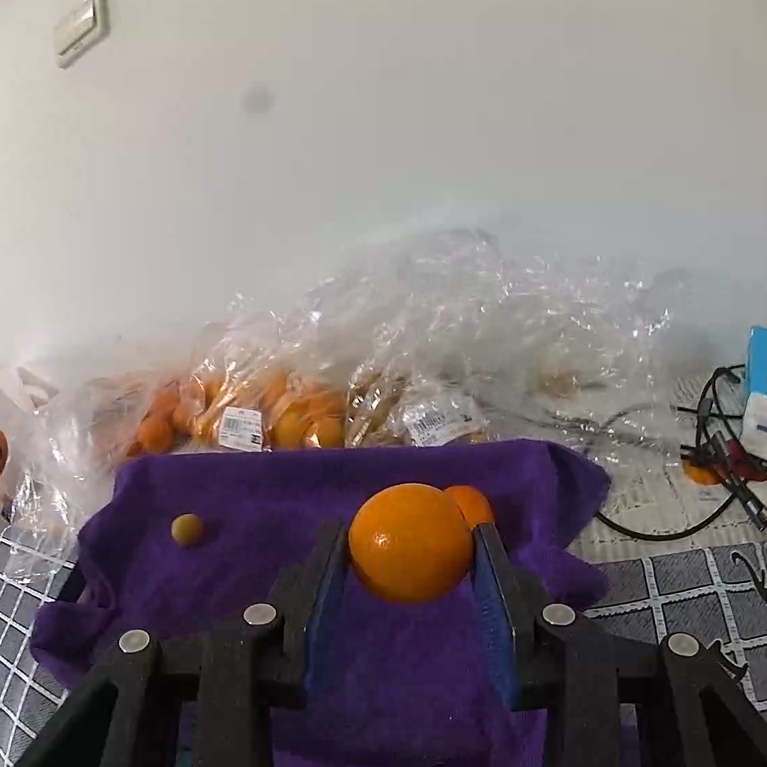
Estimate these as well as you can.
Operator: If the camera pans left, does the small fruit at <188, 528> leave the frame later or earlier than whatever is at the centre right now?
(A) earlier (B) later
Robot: (B) later
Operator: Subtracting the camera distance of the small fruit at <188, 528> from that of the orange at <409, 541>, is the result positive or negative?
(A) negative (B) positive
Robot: (A) negative
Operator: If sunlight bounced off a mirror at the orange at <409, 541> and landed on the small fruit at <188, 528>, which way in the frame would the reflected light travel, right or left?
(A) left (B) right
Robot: (A) left
